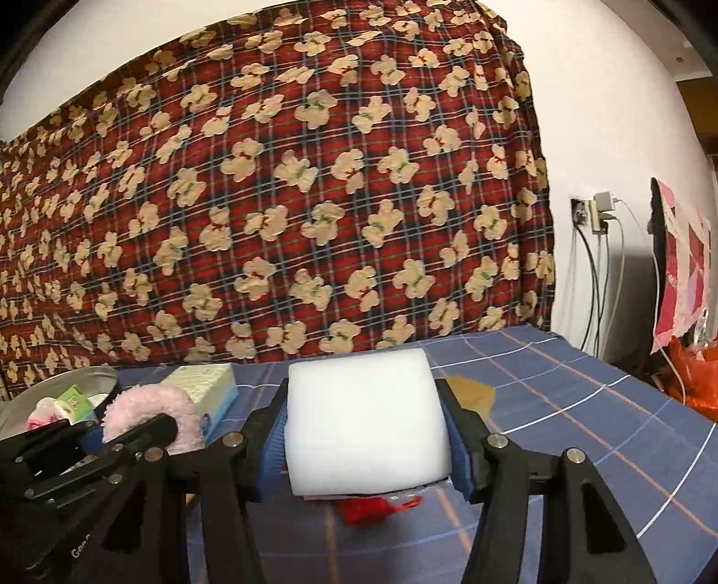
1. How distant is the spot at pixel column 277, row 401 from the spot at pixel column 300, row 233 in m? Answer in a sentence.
Taking depth into account, the spot at pixel column 300, row 233 and the spot at pixel column 277, row 401 are 0.398 m apart.
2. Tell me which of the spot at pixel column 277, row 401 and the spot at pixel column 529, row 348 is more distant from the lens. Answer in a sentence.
As for the spot at pixel column 277, row 401 and the spot at pixel column 529, row 348, the farther away is the spot at pixel column 529, row 348.
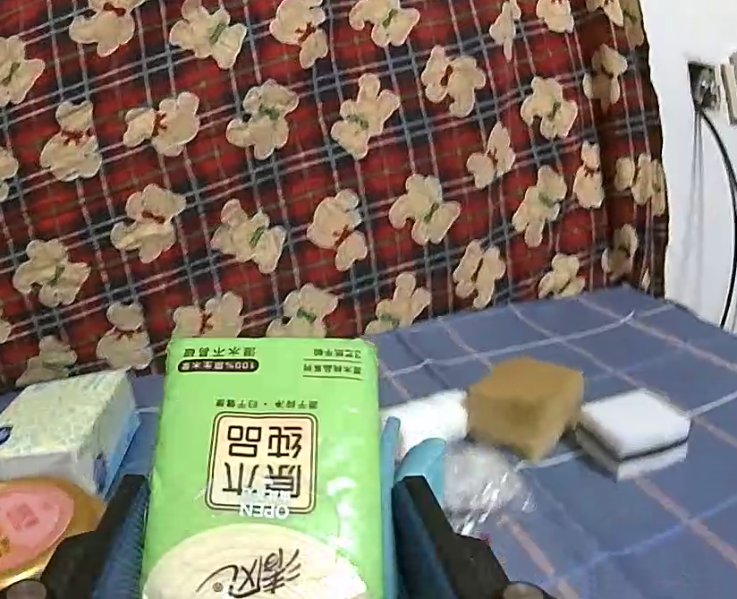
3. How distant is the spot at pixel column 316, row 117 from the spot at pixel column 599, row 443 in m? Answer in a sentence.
Taking depth into account, the spot at pixel column 599, row 443 and the spot at pixel column 316, row 117 are 0.394 m apart.
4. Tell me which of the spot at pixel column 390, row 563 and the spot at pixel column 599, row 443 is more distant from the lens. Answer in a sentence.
As for the spot at pixel column 390, row 563 and the spot at pixel column 599, row 443, the farther away is the spot at pixel column 599, row 443.
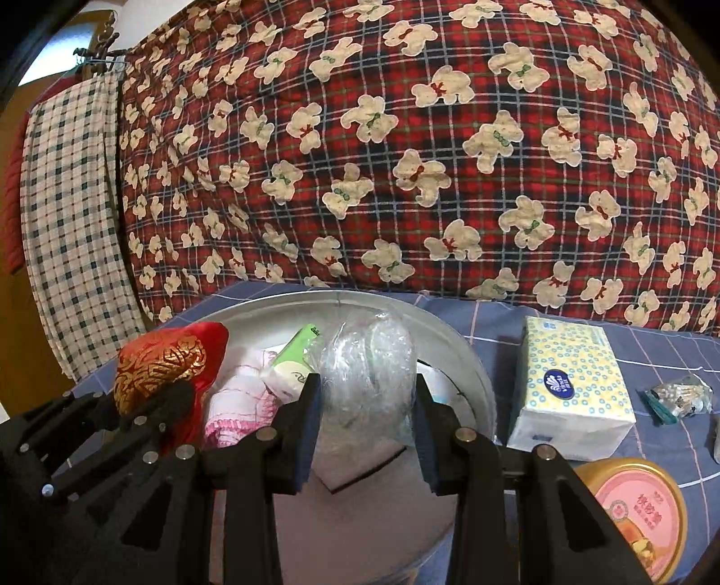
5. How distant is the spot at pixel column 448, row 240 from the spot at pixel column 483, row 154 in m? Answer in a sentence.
Taking depth into account, the spot at pixel column 483, row 154 and the spot at pixel column 448, row 240 are 0.124 m apart.
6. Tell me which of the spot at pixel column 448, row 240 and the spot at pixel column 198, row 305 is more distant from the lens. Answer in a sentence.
As for the spot at pixel column 448, row 240 and the spot at pixel column 198, row 305, the farther away is the spot at pixel column 198, row 305.
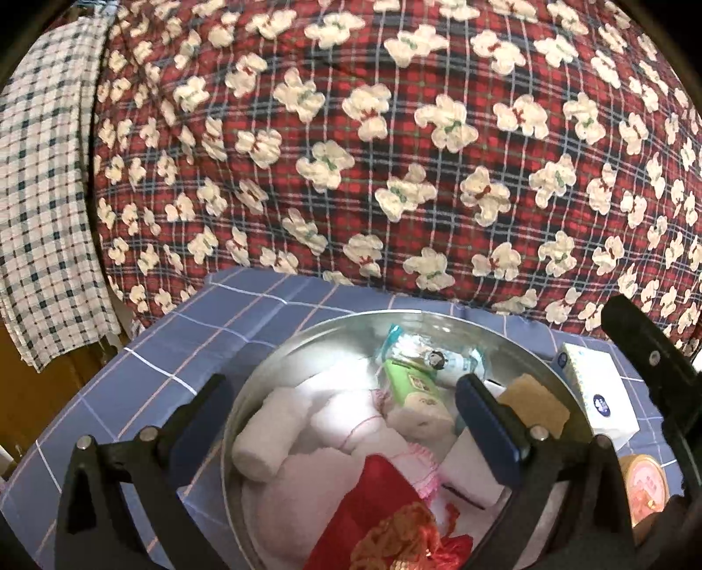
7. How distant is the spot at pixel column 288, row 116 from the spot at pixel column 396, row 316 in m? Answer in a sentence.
Taking depth into account, the spot at pixel column 396, row 316 and the spot at pixel column 288, row 116 are 0.290 m apart.
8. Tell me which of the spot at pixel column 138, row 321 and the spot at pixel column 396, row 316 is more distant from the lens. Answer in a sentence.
As for the spot at pixel column 138, row 321 and the spot at pixel column 396, row 316, the farther away is the spot at pixel column 138, row 321.
